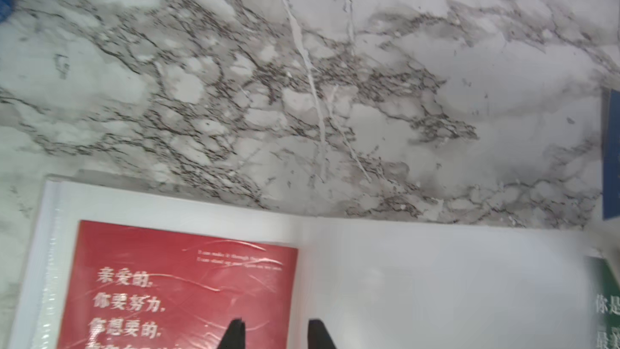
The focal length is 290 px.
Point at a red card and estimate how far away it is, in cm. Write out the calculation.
Location: (161, 288)
Endpoints: (66, 302), (287, 330)
Size in the image = sqrt((287 - 66)**2 + (330 - 302)**2) = 223 px
Actual size ~ 13.9 cm
Depth = focal length * actual size / size in the image = 290 * 13.9 / 223 = 18.1 cm
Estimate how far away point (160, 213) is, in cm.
18.6
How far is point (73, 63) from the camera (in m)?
0.191
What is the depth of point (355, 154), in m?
0.226
